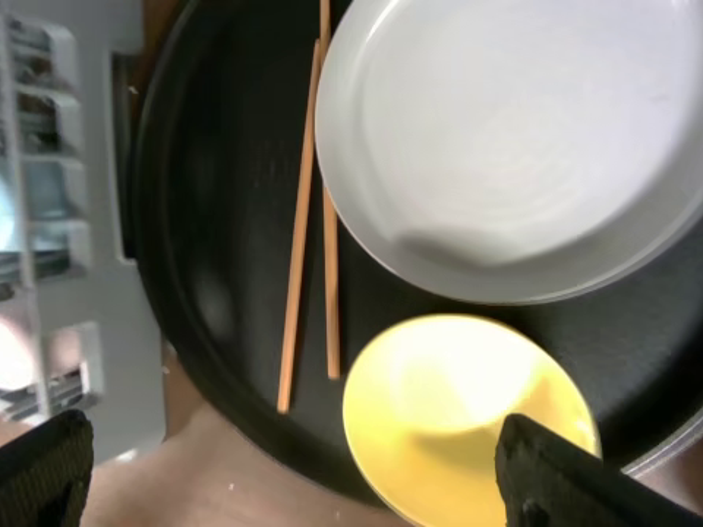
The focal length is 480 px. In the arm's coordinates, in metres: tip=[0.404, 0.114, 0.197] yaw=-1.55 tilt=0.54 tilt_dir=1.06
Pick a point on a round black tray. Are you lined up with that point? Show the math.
Round black tray: at (652, 341)
Spot straight below the gripper: (449, 277)
Gap right in the picture ≈ 0.096 m
Gap up in the picture ≈ -0.024 m
Picture right, in the arm's axes = (cos(yaw), sin(yaw)) = (cos(-1.55), sin(-1.55)) = (0.021, -1.000)
Picture up, in the arm's axes = (-sin(yaw), cos(yaw)) = (1.000, 0.021)
Move = gap right × picture right + gap up × picture up = 0.096 × (0.021, -1.000) + (-0.024) × (1.000, 0.021) = (-0.022, -0.097) m
New position = tip + move = (0.404, 0.114) + (-0.022, -0.097) = (0.382, 0.017) m
Distance to move = √((-0.022)² + (-0.097)²) = 0.099 m
Lined up (within 0.02 m)? 0.099 ≥ 0.02, so no
